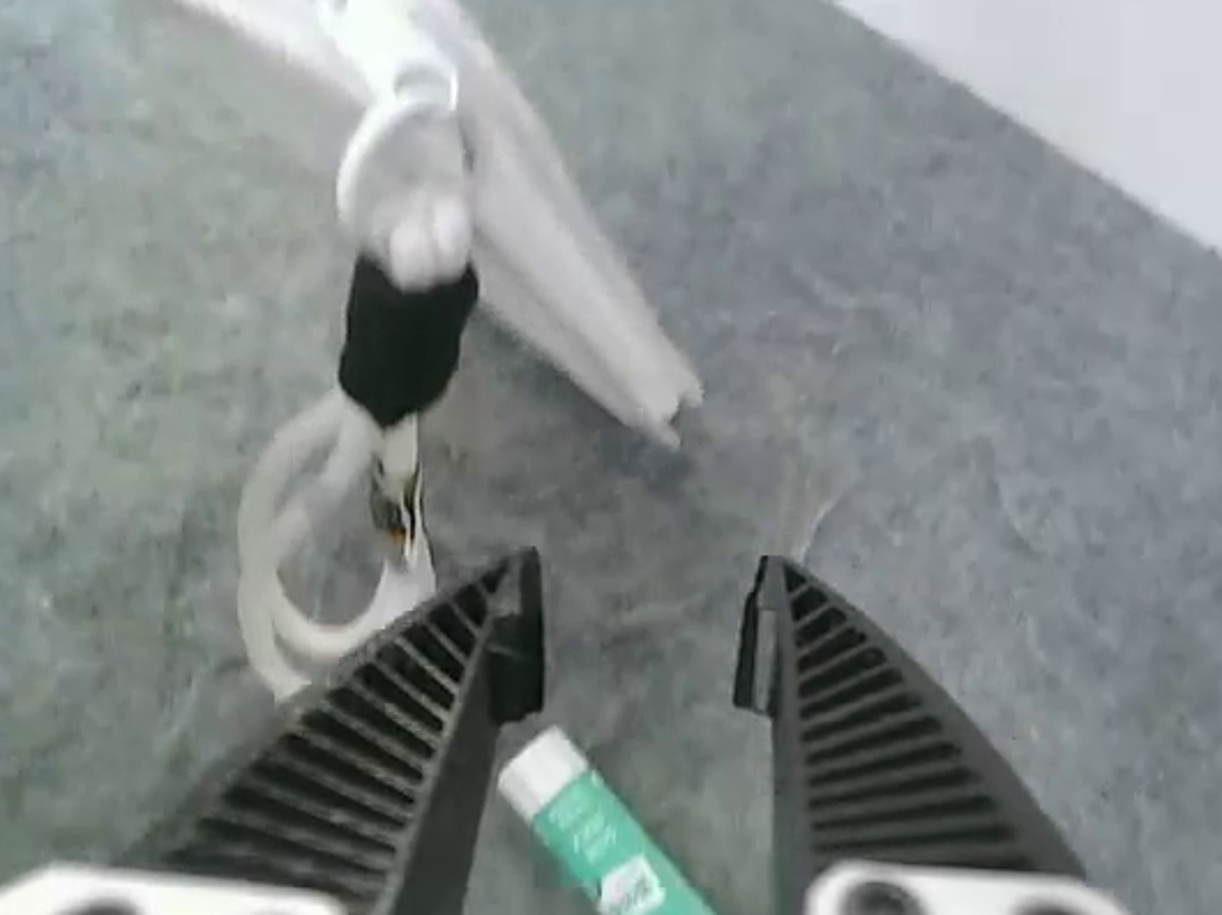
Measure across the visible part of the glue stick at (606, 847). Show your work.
Physical size ≈ 2.0 cm
Endpoints: (570, 878), (637, 822)
Apparent size = sqrt((637 - 570)^2 + (878 - 822)^2) = 87 px
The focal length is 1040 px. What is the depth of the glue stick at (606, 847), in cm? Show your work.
Depth = focal length * physical size / apparent size = 1040 * 2.0 / 87 = 23.9 cm
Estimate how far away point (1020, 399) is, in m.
0.339
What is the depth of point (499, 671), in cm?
11.5
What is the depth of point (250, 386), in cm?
29.9
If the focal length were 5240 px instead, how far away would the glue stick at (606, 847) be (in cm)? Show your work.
Depth = focal length * physical size / apparent size = 5240 * 2.0 / 87 = 120.5 cm
